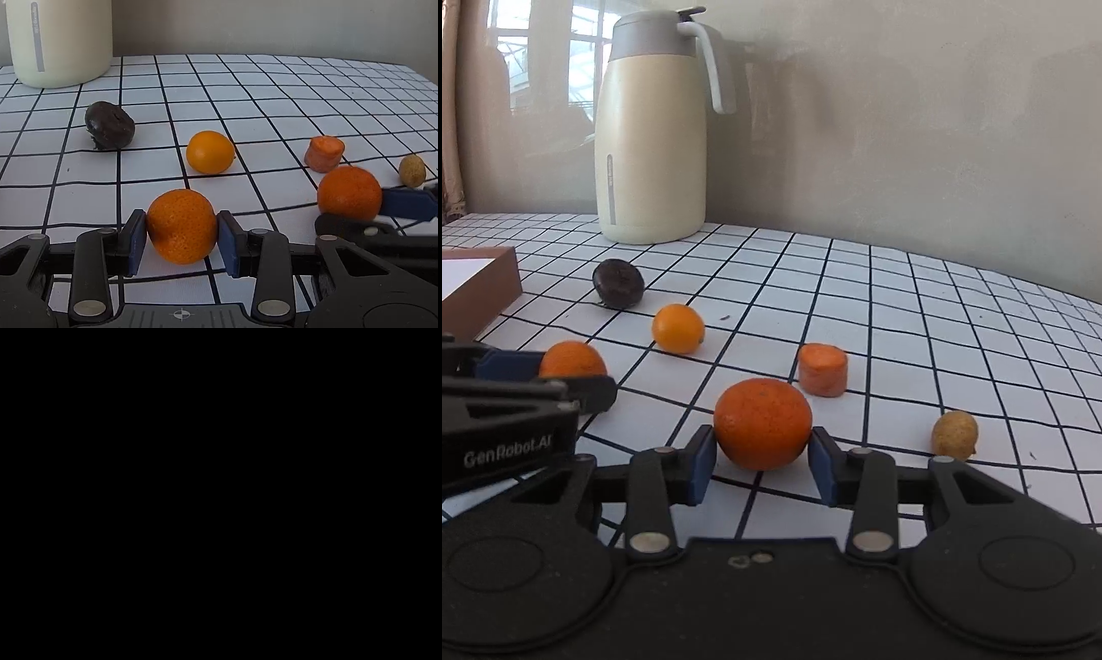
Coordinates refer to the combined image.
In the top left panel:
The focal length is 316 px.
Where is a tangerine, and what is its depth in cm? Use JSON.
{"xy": [180, 225], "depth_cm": 13.5}
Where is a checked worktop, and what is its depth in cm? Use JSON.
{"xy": [266, 113], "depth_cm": 31.5}
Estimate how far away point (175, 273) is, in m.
0.157
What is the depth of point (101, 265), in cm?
7.9
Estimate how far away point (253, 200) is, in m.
0.207
